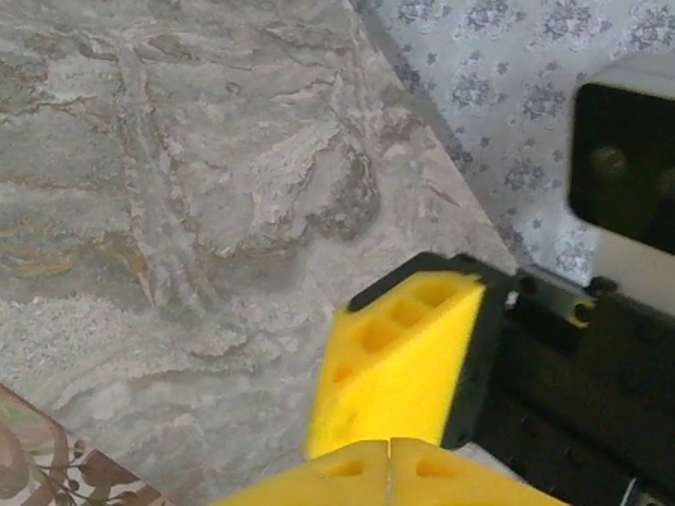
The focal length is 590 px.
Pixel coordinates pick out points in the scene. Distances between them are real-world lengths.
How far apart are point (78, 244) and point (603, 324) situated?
0.286 meters

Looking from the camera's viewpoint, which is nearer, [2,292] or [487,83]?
[2,292]

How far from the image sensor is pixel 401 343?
148 mm

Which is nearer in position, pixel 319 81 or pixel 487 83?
pixel 319 81

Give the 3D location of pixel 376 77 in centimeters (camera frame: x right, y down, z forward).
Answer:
(4.1, -18.3, 61.1)

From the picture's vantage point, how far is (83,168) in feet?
1.184

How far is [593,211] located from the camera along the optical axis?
0.513 ft

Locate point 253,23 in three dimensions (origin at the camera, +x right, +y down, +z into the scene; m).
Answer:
(-0.073, -0.201, 0.519)

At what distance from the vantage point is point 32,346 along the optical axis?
303mm

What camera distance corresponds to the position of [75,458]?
0.216 meters

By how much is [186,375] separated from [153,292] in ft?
0.173

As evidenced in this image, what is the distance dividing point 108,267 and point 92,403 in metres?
0.078

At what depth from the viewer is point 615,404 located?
15.8 cm

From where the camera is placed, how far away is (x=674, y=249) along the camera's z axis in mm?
143

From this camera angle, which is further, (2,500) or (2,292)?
(2,292)

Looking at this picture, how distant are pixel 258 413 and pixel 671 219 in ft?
0.936

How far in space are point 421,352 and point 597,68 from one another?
545 millimetres

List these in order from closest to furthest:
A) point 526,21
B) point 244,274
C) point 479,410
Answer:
point 479,410, point 244,274, point 526,21

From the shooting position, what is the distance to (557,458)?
0.559 ft

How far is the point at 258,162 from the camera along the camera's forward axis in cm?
45.5

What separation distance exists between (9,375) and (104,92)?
0.628ft

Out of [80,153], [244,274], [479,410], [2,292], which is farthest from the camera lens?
[244,274]

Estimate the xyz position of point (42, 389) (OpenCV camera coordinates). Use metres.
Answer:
(-0.145, 0.068, 0.298)
